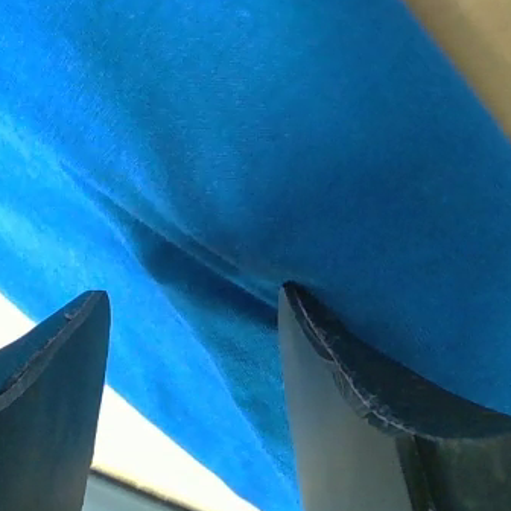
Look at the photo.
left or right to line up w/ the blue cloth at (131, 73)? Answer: left
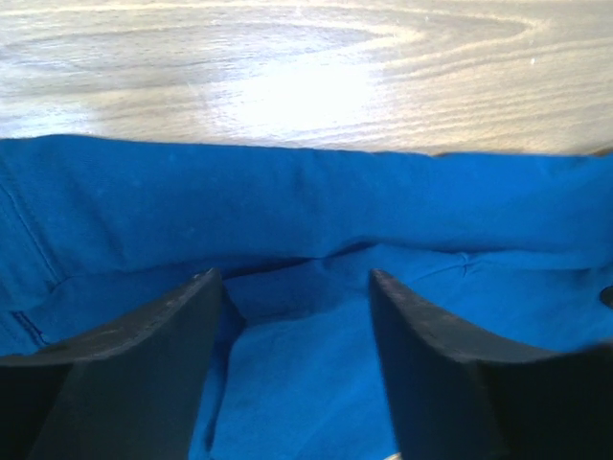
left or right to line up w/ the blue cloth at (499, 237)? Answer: right
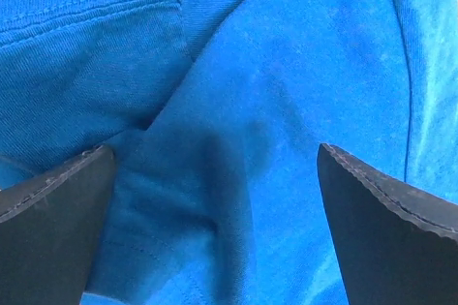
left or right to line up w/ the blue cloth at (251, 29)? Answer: right
